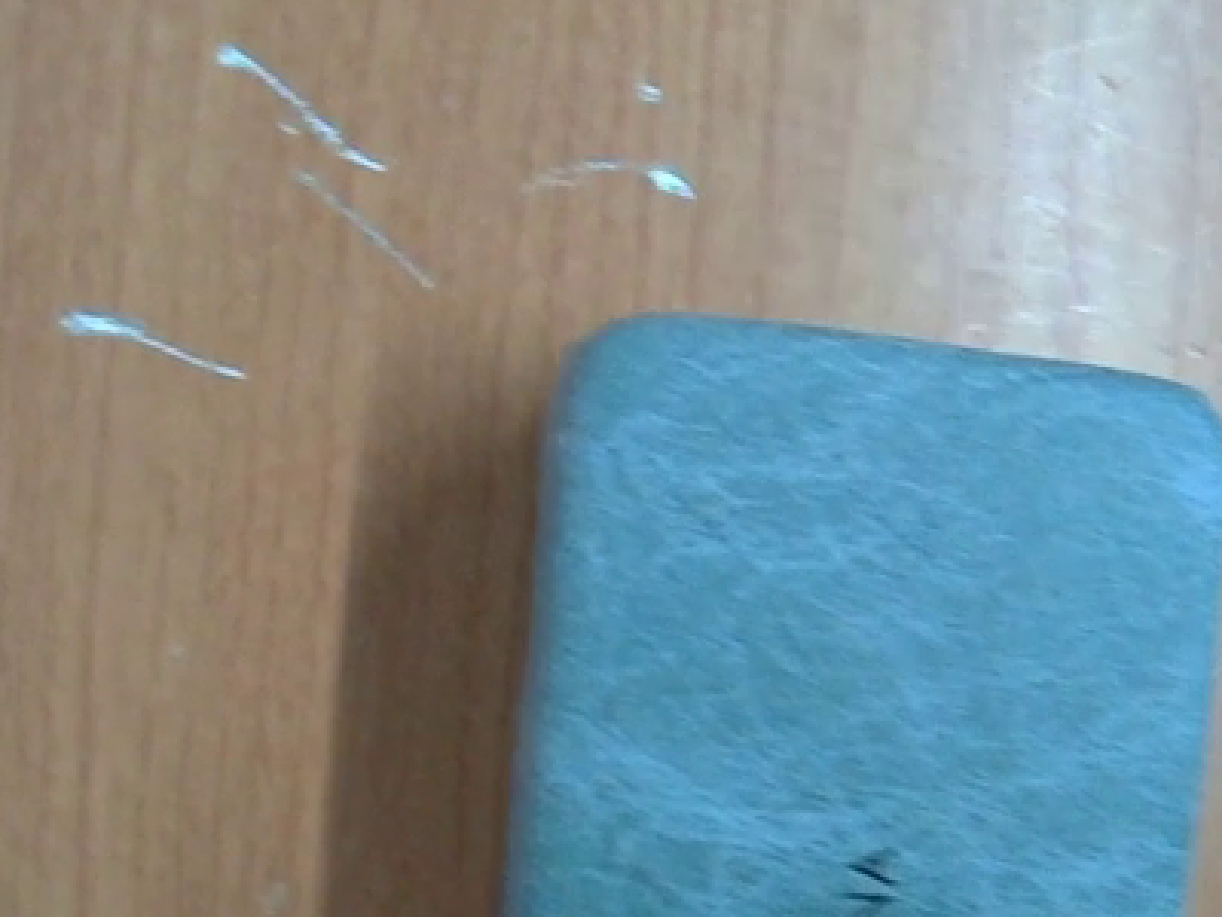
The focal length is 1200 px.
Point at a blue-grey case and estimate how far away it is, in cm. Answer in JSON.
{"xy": [872, 667], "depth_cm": 10.6}
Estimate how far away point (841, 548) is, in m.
0.104
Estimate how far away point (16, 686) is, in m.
0.128
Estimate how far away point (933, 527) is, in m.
0.106
